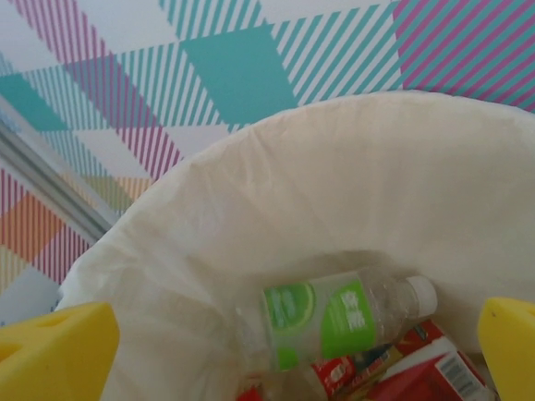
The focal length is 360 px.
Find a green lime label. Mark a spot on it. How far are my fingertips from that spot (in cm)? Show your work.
Where the fingertips would meet: at (296, 319), depth: about 9.3 cm
Green lime label: at (320, 319), depth: about 26.9 cm
Ahead = object depth - fingertip depth = 26.9 - 9.3 = 17.6 cm
Right of the fingertips: about 2.1 cm
Down from the fingertips: about 6.7 cm
Total distance = sqrt(ahead^2 + right^2 + down^2) = sqrt(17.6^2 + 2.1^2 + 6.7^2) = 18.9 cm
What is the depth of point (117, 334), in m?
0.10
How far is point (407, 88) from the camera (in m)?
0.25
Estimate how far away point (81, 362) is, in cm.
7.9
